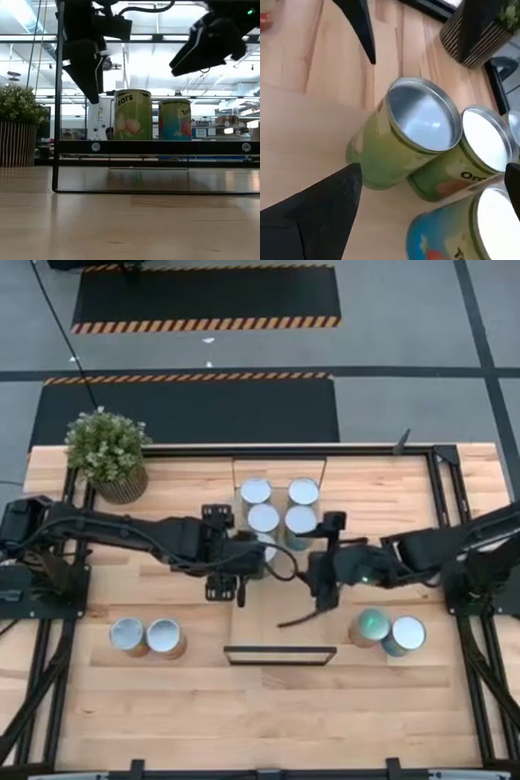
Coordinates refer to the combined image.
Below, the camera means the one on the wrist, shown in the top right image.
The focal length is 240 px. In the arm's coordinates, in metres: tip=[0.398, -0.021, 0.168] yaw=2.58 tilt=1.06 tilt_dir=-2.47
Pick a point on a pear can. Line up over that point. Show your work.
Pear can: at (403, 136)
Where the gripper would land: (350, 227)
Gap right in the picture: about 0.002 m
Gap up in the picture: about 0.042 m
Picture right, in the arm's axes = (cos(yaw), sin(yaw)) = (cos(2.58), sin(2.58)) = (-0.846, 0.533)
Picture up, in the arm's axes = (-sin(yaw), cos(yaw)) = (-0.533, -0.846)
Move = gap right * picture right + gap up * picture up = 0.002 * (-0.846, 0.533) + 0.042 * (-0.533, -0.846) = (-0.024, -0.034) m
New position = tip + move = (0.398, -0.021) + (-0.024, -0.034) = (0.374, -0.055) m
Distance to move = sqrt((-0.024)^2 + (-0.034)^2) = 0.042 m
Lined up to begin with (within 0.02 m)? 0.042 >= 0.02, so no
